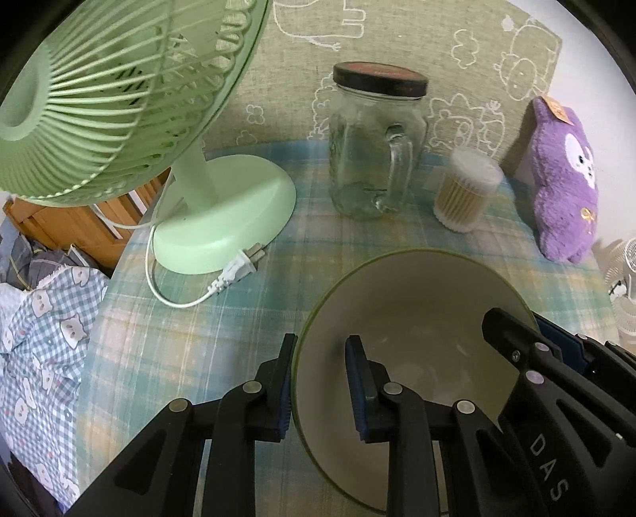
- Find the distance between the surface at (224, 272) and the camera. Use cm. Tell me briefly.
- About 18.4 centimeters from the camera.
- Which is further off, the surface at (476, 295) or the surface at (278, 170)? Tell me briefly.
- Probably the surface at (278, 170).
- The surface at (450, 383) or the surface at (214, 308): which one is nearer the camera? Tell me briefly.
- Pretty sure it's the surface at (450, 383).
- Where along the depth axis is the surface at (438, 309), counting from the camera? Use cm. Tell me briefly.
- About 12.4 centimeters.
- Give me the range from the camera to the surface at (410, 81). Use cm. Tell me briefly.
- I'd say 11.4 centimeters.
